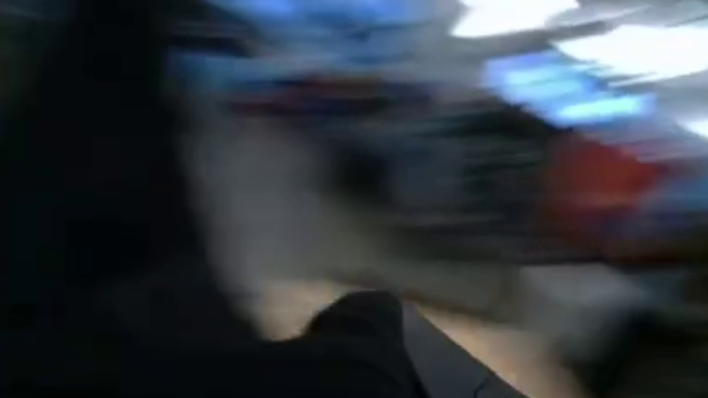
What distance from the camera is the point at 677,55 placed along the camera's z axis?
10.014ft

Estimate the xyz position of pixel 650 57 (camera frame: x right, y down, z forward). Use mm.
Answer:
(1533, -731, 3075)

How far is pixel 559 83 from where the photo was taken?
3.119 metres

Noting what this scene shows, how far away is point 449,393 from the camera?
0.227ft

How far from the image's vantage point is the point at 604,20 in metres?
3.139

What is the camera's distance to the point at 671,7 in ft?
10.109

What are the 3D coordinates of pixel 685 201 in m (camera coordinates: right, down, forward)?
(1.629, 0.017, 2.892)

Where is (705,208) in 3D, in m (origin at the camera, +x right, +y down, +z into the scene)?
(1.711, 0.052, 2.871)

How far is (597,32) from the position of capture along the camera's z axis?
3.133 metres

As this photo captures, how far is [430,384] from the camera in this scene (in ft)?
0.236

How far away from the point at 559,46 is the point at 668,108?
634 millimetres

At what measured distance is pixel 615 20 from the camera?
313.0 cm

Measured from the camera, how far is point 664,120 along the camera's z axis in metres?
3.013
